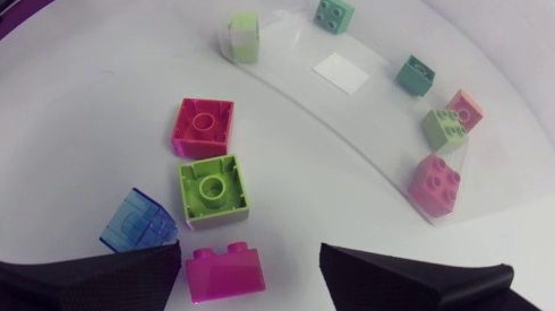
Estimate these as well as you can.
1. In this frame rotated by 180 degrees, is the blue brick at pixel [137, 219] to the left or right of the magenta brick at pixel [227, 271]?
right
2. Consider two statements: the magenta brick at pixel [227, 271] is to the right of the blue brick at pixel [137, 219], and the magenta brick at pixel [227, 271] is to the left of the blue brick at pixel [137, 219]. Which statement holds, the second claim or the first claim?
the first claim
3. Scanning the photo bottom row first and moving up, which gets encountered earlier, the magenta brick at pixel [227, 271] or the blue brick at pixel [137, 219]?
the magenta brick
